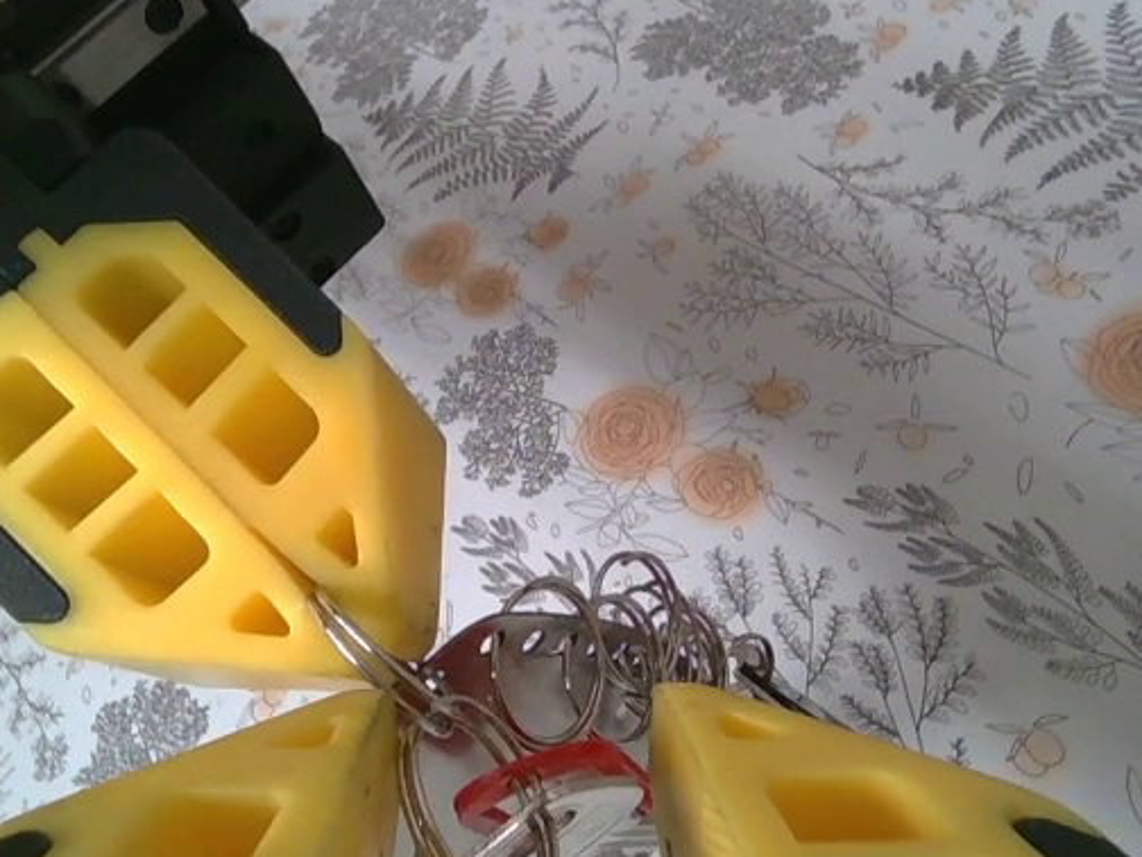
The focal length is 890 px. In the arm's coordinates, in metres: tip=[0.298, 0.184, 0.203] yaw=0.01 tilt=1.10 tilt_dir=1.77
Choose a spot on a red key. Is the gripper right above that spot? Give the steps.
Red key: pixel (544, 774)
Going straight down, the gripper lands at: (580, 767)
Error right in the image: about -0.004 m
Error up in the image: about -0.001 m
Image right, in the arm's axes = (cos(yaw), sin(yaw)) = (cos(0.01), sin(0.01)) = (1.000, 0.010)
Image up, in the arm's axes = (-sin(yaw), cos(yaw)) = (-0.010, 1.000)
Move = error right * image right + error up * image up = -0.004 * (1.000, 0.010) + (-0.001) * (-0.010, 1.000) = (-0.004, -0.001) m
New position = tip + move = (0.298, 0.184) + (-0.004, -0.001) = (0.294, 0.183) m
Length of the move = sqrt((-0.004)^2 + (-0.001)^2) = 0.004 m
Lined up (within 0.02 m)? 0.004 < 0.02, so yes
